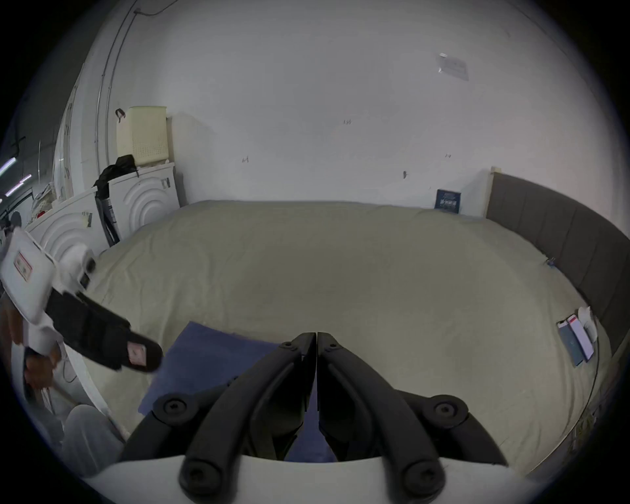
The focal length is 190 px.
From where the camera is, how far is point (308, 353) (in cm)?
8.3

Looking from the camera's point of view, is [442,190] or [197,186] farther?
[197,186]

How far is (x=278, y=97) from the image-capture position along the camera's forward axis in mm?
826

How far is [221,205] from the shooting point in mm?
1036

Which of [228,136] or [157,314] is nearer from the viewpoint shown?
[157,314]

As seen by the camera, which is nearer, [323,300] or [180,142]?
[323,300]

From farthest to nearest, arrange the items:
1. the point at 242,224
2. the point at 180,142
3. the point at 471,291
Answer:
the point at 180,142 → the point at 242,224 → the point at 471,291

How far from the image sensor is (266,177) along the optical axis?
1.077 metres

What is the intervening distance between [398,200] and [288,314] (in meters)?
0.977

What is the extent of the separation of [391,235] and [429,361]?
1.411 ft

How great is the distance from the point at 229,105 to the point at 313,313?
131.5cm

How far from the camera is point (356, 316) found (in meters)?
0.288

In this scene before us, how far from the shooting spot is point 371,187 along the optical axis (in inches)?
39.33

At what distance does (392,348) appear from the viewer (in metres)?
0.232

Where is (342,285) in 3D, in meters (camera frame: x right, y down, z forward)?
(0.054, 0.064, 0.358)

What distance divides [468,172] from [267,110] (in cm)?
126.8

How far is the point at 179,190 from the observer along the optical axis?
122.6 centimetres

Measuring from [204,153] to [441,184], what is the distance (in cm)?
156.7

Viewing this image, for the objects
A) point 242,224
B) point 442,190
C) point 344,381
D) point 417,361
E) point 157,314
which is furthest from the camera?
point 442,190

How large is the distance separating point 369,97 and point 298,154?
52.6 cm

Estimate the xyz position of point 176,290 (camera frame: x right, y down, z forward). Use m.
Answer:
(-0.306, 0.085, 0.333)

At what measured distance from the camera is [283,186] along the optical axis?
1.088 metres

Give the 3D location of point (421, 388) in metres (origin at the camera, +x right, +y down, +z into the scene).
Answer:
(0.137, 0.176, 0.171)
